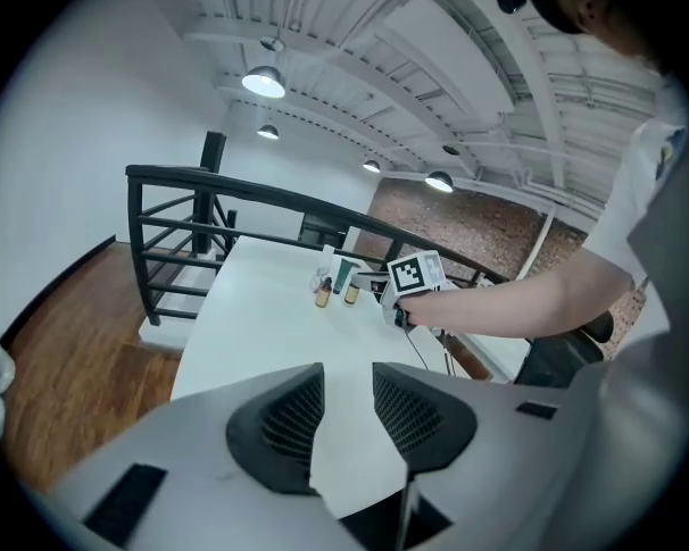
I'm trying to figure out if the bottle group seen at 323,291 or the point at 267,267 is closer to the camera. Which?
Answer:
The bottle group seen at 323,291
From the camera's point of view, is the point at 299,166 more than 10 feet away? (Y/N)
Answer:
Y
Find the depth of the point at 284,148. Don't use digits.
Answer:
Fourteen feet
